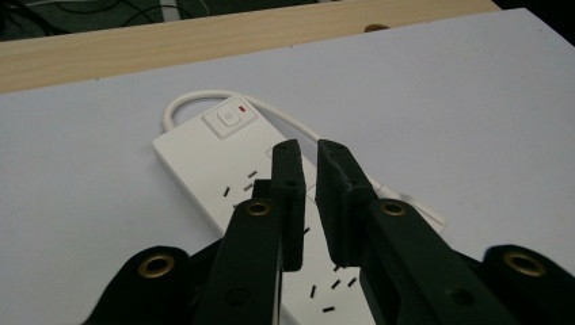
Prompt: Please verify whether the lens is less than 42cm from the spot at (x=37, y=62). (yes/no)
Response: yes

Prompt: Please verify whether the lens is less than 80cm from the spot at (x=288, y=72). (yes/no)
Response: yes

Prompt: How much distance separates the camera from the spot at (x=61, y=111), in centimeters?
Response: 25.1

